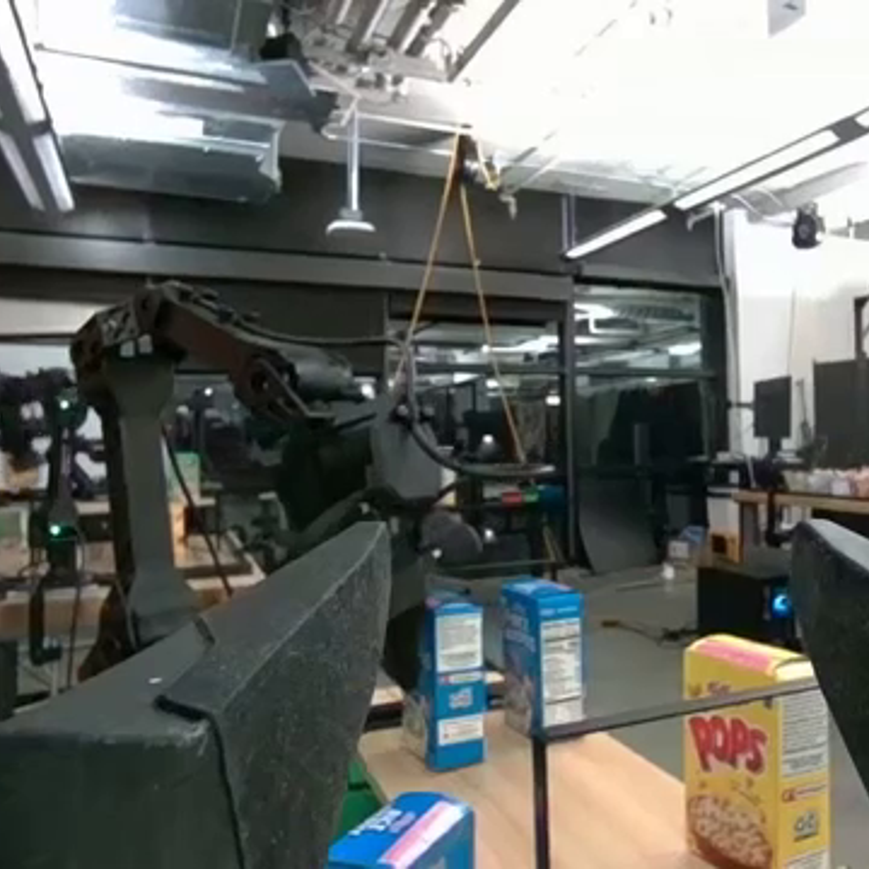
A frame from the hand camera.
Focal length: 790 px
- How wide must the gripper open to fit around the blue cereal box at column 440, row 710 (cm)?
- Approx. 5.2 centimeters
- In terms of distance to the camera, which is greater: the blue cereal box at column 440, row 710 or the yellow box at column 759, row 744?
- The blue cereal box
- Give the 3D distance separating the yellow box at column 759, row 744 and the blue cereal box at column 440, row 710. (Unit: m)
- Approx. 0.277 meters
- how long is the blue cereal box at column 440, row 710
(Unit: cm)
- Approx. 13.5 centimeters
